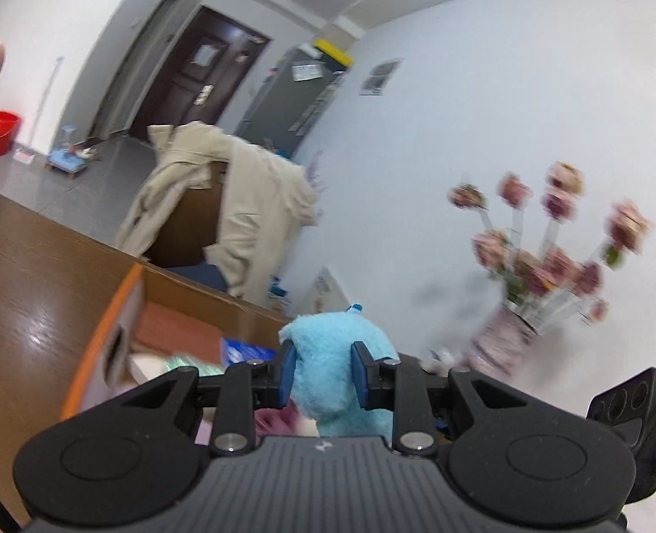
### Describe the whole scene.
The tilted view shows a room with white walls, a dark brown door and a grey cabinet in the background. A beige garment is draped over a chair beside a brown table, which holds an open box of items and a vase of dried-looking pink flowers. In the foreground, a black gripper has something fluffy and light blue between its fingers.

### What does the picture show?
A black gripper has a fluffy light-blue object between its fingers, above a table with an open box and a vase of flowers in a room.

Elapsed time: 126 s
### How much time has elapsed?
126 seconds have elapsed.

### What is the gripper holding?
A fluffy light-blue object that looks like a plush toy is between the gripper's fingers.

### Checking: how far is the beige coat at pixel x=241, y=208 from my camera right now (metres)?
0.93 metres.

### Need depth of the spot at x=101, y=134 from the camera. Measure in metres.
2.79 metres.

